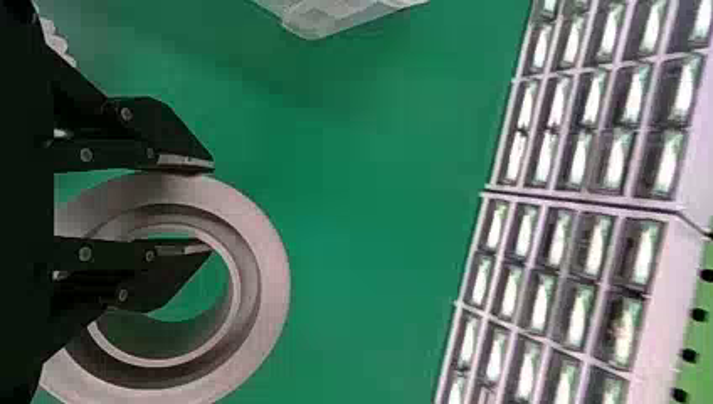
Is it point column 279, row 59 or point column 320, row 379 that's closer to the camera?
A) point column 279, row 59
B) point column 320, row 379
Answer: A)
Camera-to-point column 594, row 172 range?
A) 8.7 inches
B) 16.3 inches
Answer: B)
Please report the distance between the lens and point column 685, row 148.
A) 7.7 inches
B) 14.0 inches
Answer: B)
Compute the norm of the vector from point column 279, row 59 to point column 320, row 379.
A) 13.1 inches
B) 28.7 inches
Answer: A)
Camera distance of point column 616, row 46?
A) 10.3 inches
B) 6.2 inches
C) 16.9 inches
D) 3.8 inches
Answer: C)
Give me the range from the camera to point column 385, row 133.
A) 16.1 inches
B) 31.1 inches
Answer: A)
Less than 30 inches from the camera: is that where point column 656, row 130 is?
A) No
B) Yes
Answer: B)
